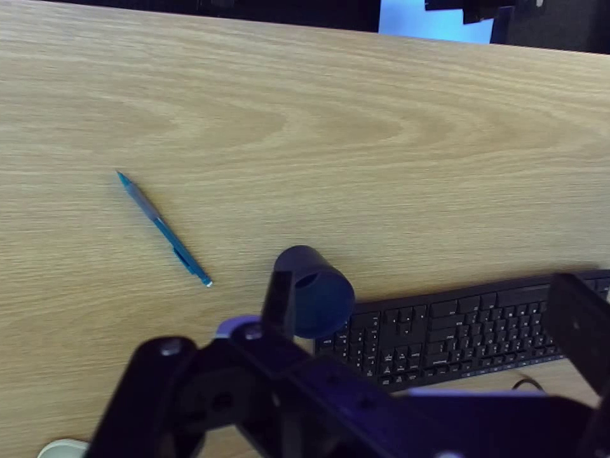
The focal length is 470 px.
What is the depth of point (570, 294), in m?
0.146
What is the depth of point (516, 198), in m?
0.561
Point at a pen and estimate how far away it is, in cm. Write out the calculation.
Pixel: (131, 188)
Opposite edges: (118, 170), (208, 286)
Apparent size = sqrt((208 - 118)^2 + (286 - 170)^2) = 147 px
True size ≈ 14.4 cm
Distance from the camera = focal length * true size / apparent size = 470 * 14.4 / 147 = 46.0 cm
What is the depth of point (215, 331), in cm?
51.3
